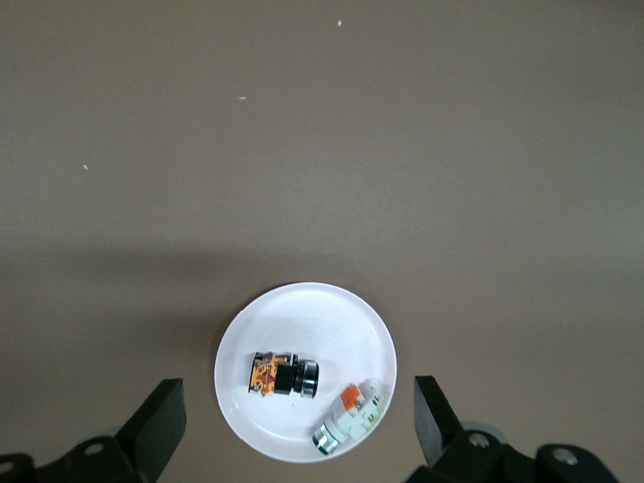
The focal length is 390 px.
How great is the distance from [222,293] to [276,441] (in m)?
0.163

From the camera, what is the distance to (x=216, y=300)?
39.7 cm

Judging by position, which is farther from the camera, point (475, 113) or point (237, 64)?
point (475, 113)

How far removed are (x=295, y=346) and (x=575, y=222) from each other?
1.132 feet

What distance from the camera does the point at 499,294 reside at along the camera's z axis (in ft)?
1.421

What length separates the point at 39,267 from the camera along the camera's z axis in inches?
14.73

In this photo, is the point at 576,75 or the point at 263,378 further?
the point at 576,75

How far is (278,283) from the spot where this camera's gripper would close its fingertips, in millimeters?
243

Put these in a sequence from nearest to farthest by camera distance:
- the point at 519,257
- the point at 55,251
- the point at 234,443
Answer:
1. the point at 55,251
2. the point at 234,443
3. the point at 519,257

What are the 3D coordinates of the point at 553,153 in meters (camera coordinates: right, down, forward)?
(0.260, -0.101, 0.436)

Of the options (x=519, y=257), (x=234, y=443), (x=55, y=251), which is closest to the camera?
(x=55, y=251)

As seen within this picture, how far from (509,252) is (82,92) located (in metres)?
0.473

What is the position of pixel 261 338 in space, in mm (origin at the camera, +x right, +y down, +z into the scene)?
(-65, 98, 400)

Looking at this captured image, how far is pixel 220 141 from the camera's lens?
1.286 ft

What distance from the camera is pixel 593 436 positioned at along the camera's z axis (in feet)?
1.485

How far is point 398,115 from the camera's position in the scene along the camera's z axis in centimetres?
41.3

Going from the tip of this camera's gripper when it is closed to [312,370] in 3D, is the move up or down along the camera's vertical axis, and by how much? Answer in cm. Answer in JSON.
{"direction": "down", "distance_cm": 6.6}

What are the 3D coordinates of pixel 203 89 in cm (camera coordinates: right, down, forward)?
(-12.1, -15.4, 38.8)

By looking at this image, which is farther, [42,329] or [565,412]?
[565,412]

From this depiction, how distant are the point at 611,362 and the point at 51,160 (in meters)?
0.645

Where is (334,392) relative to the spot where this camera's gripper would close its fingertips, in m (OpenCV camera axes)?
(0.022, 0.099, 0.248)

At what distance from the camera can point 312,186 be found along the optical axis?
1.327ft

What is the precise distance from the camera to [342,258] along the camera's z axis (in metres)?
0.411

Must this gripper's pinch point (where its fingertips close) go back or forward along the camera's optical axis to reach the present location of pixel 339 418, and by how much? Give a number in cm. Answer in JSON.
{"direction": "forward", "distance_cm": 21.8}

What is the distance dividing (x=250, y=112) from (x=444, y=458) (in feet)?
1.203

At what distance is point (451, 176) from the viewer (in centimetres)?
42.2

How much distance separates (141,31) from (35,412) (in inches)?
15.24
